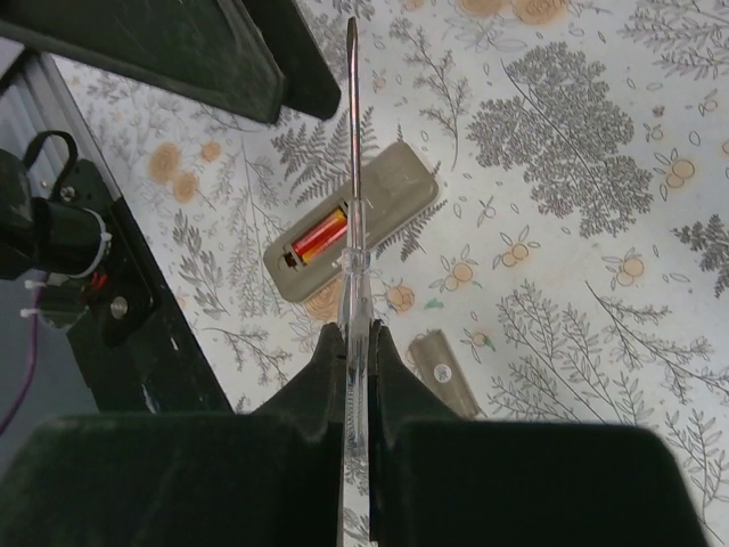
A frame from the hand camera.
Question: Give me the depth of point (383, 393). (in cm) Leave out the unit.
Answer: 8.9

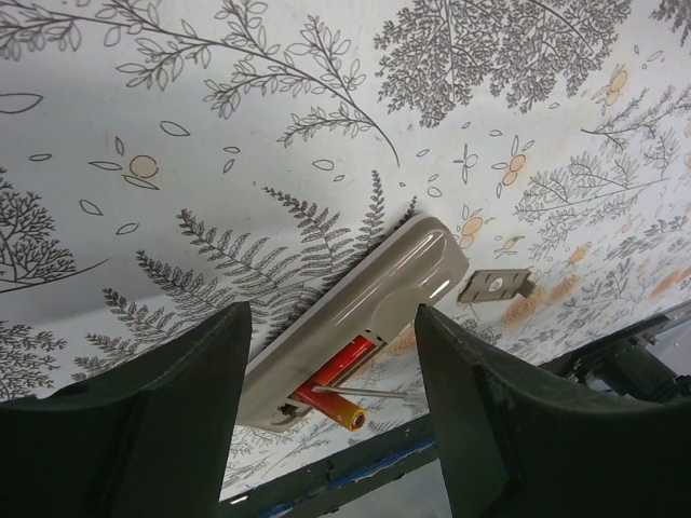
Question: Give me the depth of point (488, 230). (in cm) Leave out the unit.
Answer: 22.4

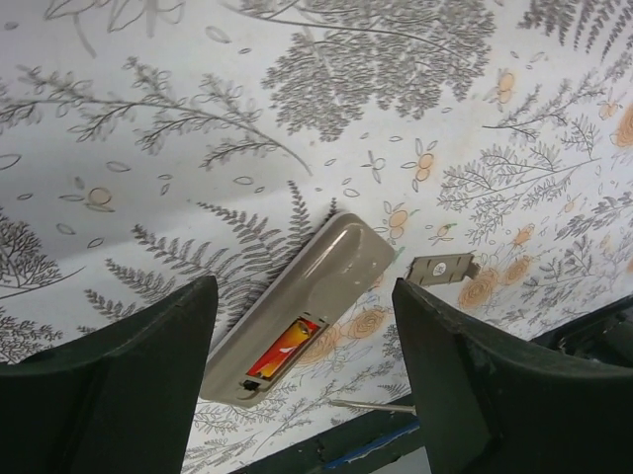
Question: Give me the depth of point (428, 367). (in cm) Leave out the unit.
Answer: 11.0

